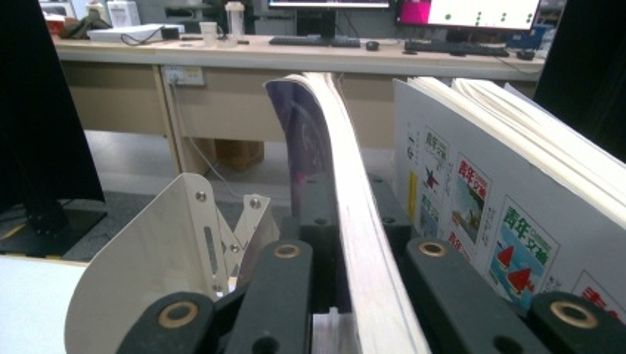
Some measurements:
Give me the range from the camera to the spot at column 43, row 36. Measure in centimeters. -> 103.8 cm
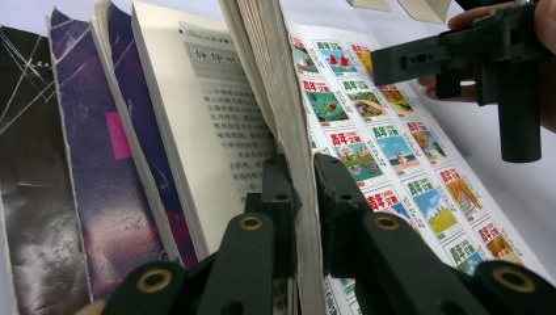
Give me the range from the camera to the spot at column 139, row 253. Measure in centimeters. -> 11.0 cm
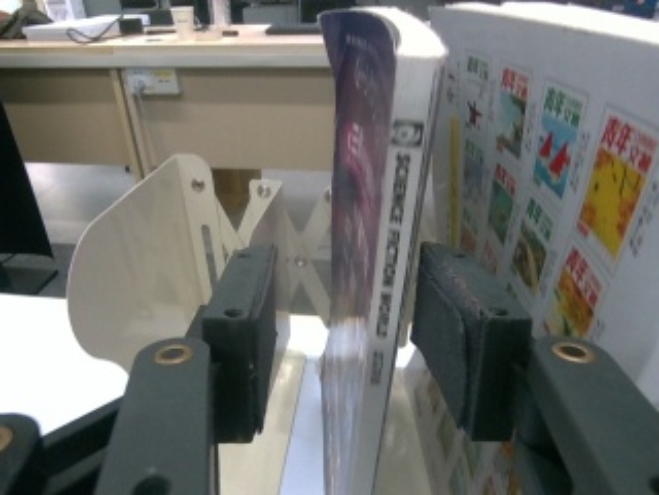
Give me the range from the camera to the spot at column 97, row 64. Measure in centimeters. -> 140.3 cm
